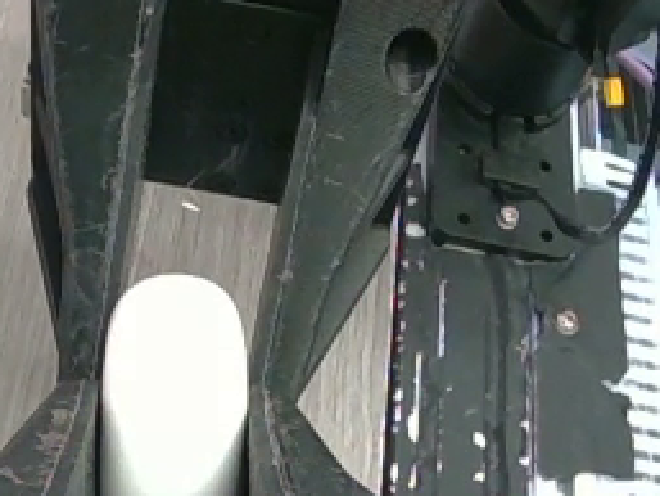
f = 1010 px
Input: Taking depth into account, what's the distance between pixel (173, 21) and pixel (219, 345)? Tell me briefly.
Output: Around 7.0 centimetres.
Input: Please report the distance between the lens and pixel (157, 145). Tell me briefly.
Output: About 20.1 centimetres.
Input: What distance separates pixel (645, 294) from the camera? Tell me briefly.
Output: About 49.2 centimetres.
